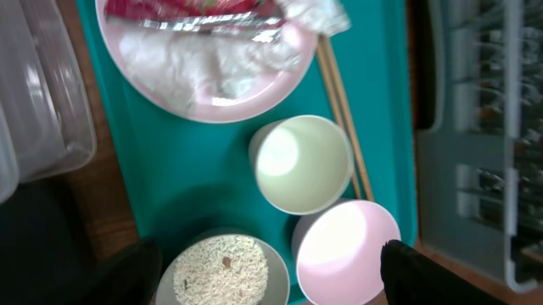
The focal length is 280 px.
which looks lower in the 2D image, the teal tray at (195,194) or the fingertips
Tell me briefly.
In the 2D image, the fingertips appear lower than the teal tray at (195,194).
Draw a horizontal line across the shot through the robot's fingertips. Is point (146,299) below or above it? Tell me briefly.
In the shot, point (146,299) is below the robot's fingertips.
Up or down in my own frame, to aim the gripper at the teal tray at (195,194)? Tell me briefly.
Go down.
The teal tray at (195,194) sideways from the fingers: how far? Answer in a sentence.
The TCP must translate sideways to align with the teal tray at (195,194), by 7.6 centimetres to the left.
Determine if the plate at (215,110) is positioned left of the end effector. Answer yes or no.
yes
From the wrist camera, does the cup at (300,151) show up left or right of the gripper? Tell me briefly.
Measured against the claw, the cup at (300,151) lies right.
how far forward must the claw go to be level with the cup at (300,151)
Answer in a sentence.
Moving straight along its axis, the tool tip reaches the level of the cup at (300,151) after 18.3 centimetres.
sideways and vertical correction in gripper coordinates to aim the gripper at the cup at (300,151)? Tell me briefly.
It's 2.9 centimetres to the right and 5.0 centimetres down.
